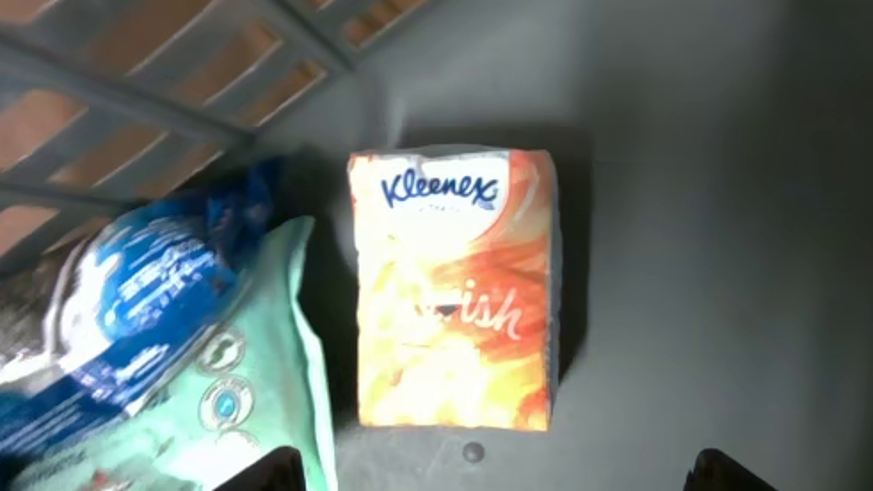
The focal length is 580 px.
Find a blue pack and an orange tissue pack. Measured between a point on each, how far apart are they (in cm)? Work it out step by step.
Blue pack: pixel (47, 362), depth ≈ 14.1 cm
Orange tissue pack: pixel (454, 203), depth ≈ 14.9 cm
Offset in the image plane ≈ 10.7 cm
Depth offset = 14.9 - 14.1 = 0.8 cm
Total distance = √(offset in the image plane² + depth offset²) = √(10.7² + 0.8²) = 10.7 cm
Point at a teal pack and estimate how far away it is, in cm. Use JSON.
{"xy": [240, 406], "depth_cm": 15.1}
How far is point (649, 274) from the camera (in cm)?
17.0
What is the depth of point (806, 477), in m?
0.168
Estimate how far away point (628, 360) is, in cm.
17.3
